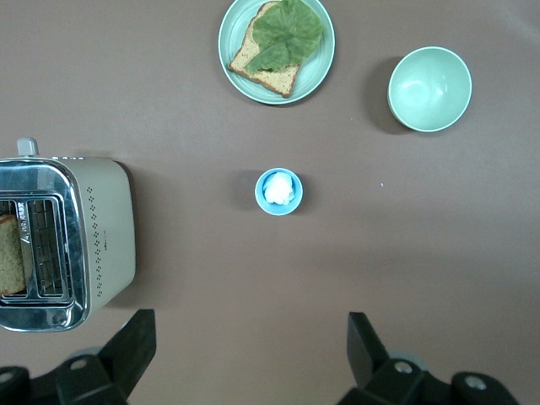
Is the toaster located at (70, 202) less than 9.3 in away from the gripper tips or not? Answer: nope
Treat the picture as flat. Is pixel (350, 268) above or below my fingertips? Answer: above
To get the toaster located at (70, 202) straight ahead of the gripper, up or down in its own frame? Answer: up
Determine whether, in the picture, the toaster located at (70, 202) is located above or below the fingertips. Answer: above
